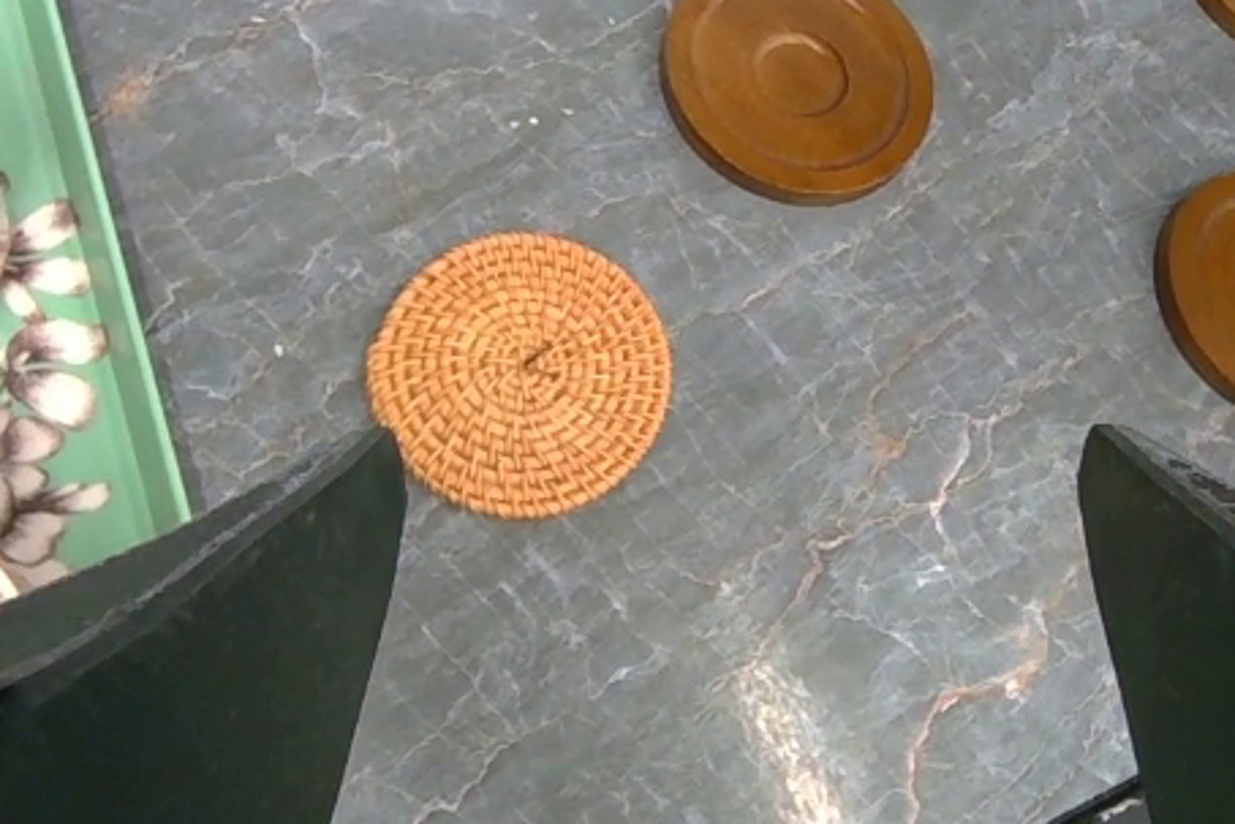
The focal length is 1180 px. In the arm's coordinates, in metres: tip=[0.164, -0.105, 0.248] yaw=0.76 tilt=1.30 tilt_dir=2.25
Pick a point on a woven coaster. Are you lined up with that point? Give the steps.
Woven coaster: pixel (520, 373)
Spot straight below the gripper: (545, 673)
Error right in the image ≈ -0.015 m
Error up in the image ≈ 0.094 m
Image right, in the arm's axes = (cos(yaw), sin(yaw)) = (cos(0.76), sin(0.76)) = (0.725, 0.689)
Image up, in the arm's axes = (-sin(yaw), cos(yaw)) = (-0.689, 0.725)
Move = error right * image right + error up * image up = -0.015 * (0.725, 0.689) + 0.094 * (-0.689, 0.725) = (-0.076, 0.058) m
New position = tip + move = (0.164, -0.105) + (-0.076, 0.058) = (0.088, -0.047) m
Length of the move = sqrt((-0.076)^2 + 0.058^2) = 0.096 m
Lined up (within 0.02 m)? 0.096 >= 0.02, so no
